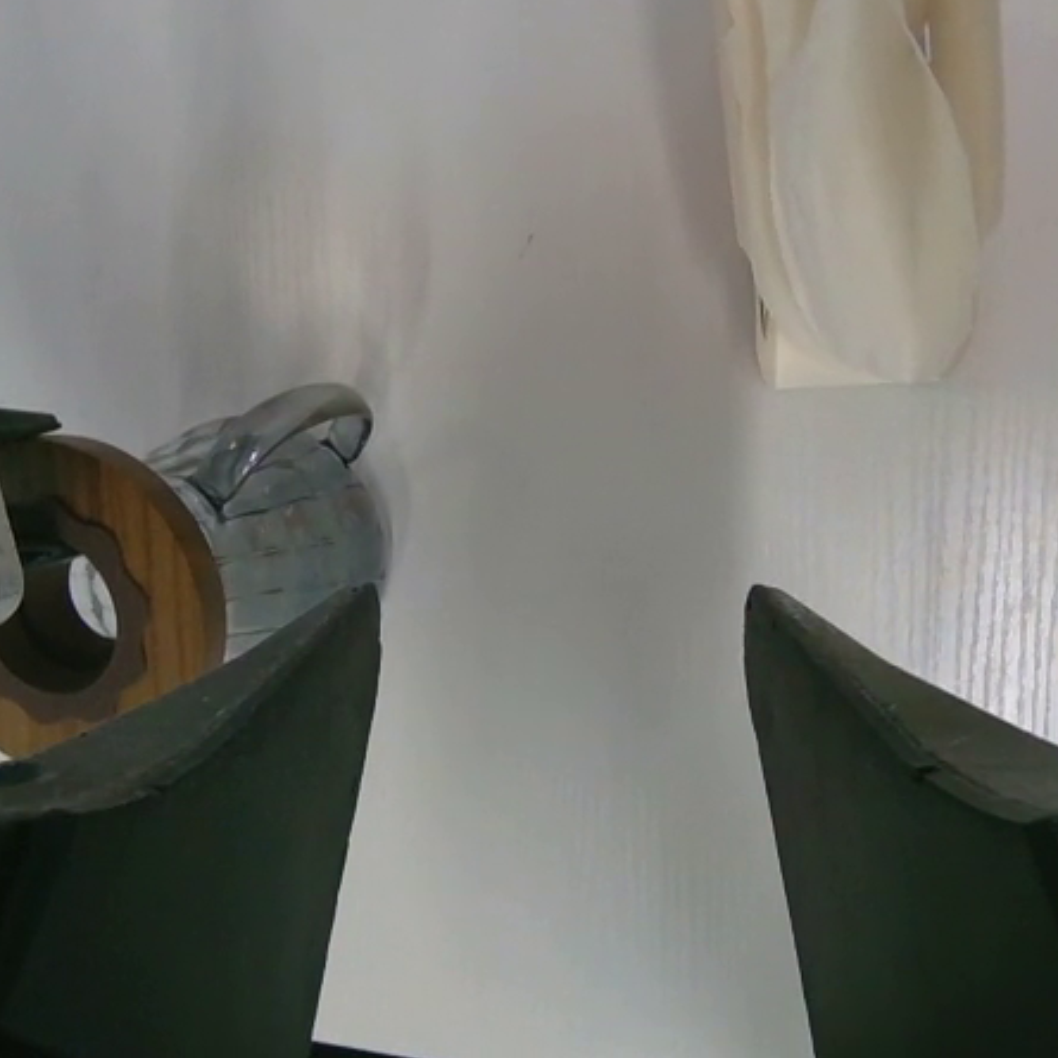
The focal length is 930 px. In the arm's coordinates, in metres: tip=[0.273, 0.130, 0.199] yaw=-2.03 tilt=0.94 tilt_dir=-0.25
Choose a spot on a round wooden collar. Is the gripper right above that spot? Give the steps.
Round wooden collar: pixel (41, 678)
Where the gripper would land: (712, 557)
Offset right in the picture ≈ -0.181 m
Offset up in the picture ≈ -0.030 m
Picture right, in the arm's axes = (cos(yaw), sin(yaw)) = (cos(-2.03), sin(-2.03)) = (-0.443, -0.896)
Picture up, in the arm's axes = (-sin(yaw), cos(yaw)) = (0.896, -0.443)
Move = offset right × picture right + offset up × picture up = -0.181 × (-0.443, -0.896) + (-0.030) × (0.896, -0.443) = (0.053, 0.175) m
Goal = tip + move = (0.273, 0.130) + (0.053, 0.175) = (0.326, 0.305) m
Distance to move = √(0.053² + 0.175²) = 0.183 m
Lined up (within 0.02 m)? 0.183 ≥ 0.02, so no
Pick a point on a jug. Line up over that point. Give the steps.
Jug: pixel (284, 512)
Where the gripper would land: (712, 557)
Offset right in the picture ≈ -0.127 m
Offset up in the picture ≈ 0.018 m
Picture right, in the arm's axes = (cos(yaw), sin(yaw)) = (cos(-2.03), sin(-2.03)) = (-0.443, -0.896)
Picture up, in the arm's axes = (-sin(yaw), cos(yaw)) = (0.896, -0.443)
Move = offset right × picture right + offset up × picture up = -0.127 × (-0.443, -0.896) + 0.018 × (0.896, -0.443) = (0.072, 0.106) m
Goal = tip + move = (0.273, 0.130) + (0.072, 0.106) = (0.345, 0.236) m
Distance to move = √(0.072² + 0.106²) = 0.128 m
Lined up before moving (within 0.02 m)? 0.128 ≥ 0.02, so no
